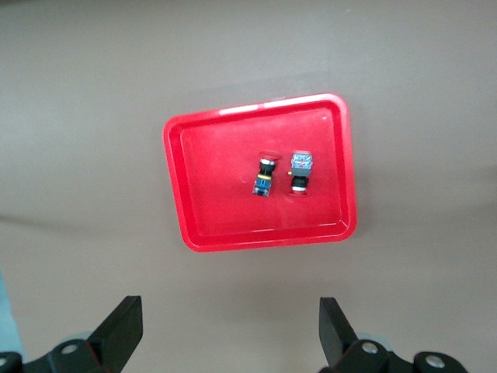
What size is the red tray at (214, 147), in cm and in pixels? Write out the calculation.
Real span: about 32.9 cm
Edge pixels: (172, 187), (352, 164)
Span in the image = sqrt((352 - 172)^2 + (187 - 164)^2) = 181 px
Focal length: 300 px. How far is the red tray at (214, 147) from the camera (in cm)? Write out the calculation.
Distance = focal length * real span / span in the image = 300 * 32.9 / 181 = 54.5 cm
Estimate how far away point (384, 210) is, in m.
0.557
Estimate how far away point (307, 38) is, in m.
0.512
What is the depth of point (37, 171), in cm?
63.1
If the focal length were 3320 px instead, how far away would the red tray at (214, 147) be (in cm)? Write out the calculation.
Distance = focal length * real span / span in the image = 3320 * 32.9 / 181 = 603.5 cm
